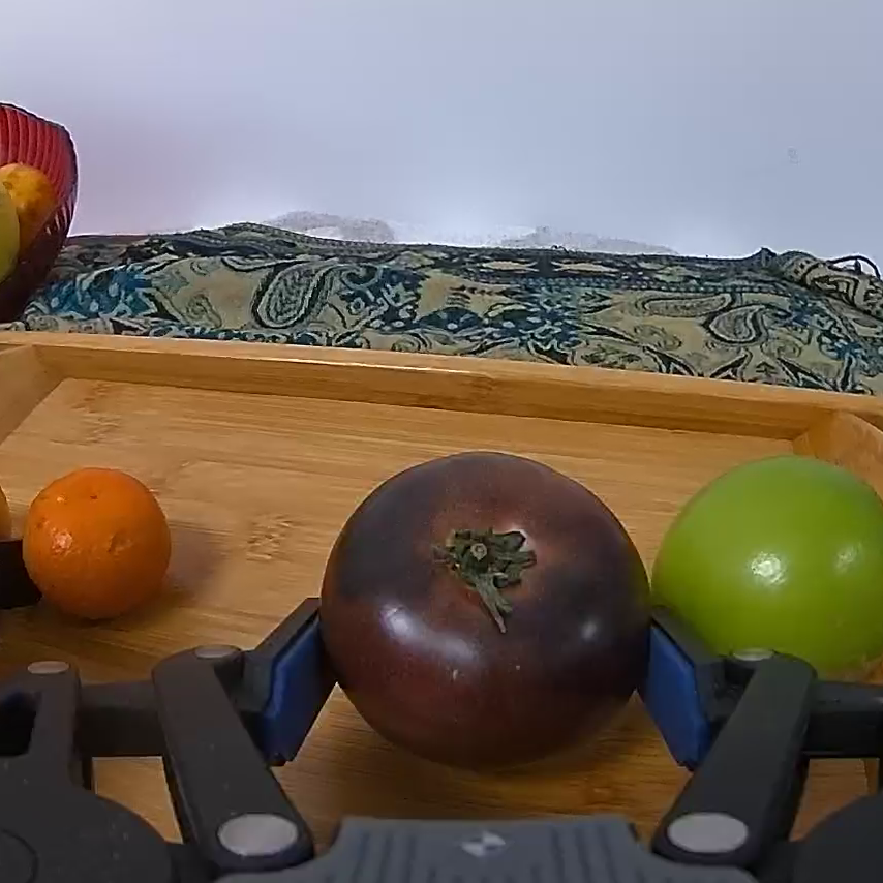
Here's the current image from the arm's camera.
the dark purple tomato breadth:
55 millimetres
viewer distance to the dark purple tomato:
116 millimetres
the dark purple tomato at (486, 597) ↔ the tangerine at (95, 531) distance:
115 millimetres
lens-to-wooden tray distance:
258 millimetres
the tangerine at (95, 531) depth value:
176 millimetres
